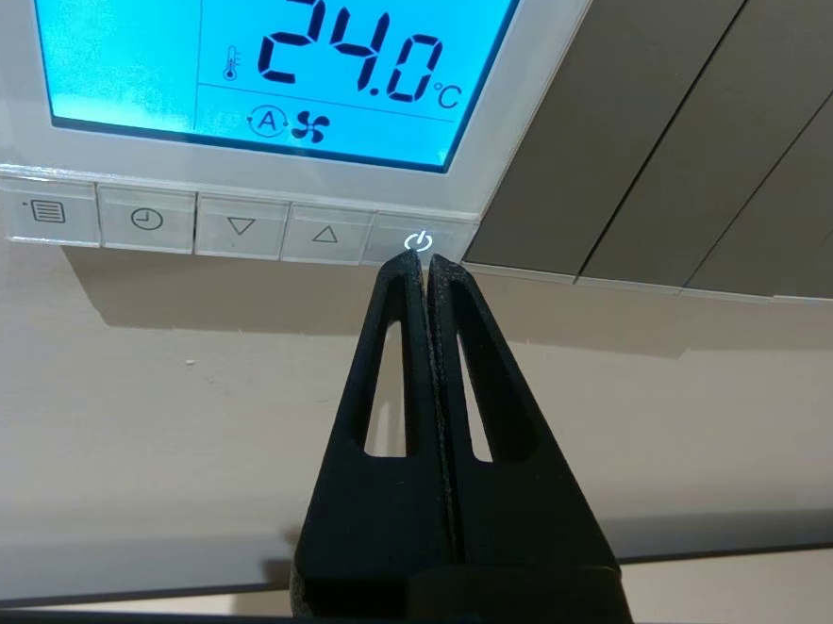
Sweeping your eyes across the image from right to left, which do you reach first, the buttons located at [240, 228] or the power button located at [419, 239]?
the power button
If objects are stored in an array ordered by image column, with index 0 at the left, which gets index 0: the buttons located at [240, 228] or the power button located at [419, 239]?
the buttons
